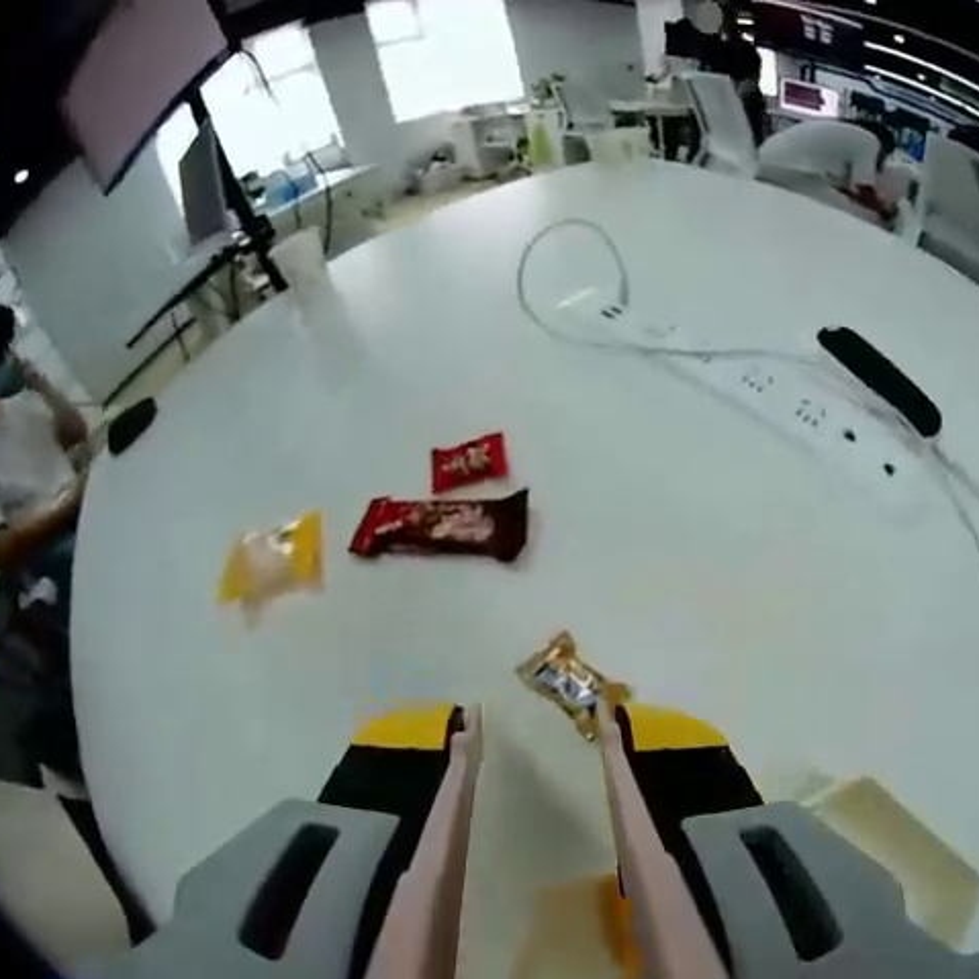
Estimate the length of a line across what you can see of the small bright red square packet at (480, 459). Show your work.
Physical size ≈ 4.2 cm
Edge pixels: (433, 472), (506, 453)
Apparent size = √((506 − 433)² + (472 − 453)²) = 75 px
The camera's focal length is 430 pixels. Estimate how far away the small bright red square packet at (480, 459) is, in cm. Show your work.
Distance from the camera = focal length × physical size / apparent size = 430 × 4.2 / 75 = 24.1 cm
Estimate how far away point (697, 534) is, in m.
0.199
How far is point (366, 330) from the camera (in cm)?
36.6
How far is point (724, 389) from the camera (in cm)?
25.0
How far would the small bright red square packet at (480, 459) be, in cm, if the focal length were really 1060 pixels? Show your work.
Distance from the camera = focal length × physical size / apparent size = 1060 × 4.2 / 75 = 59.4 cm
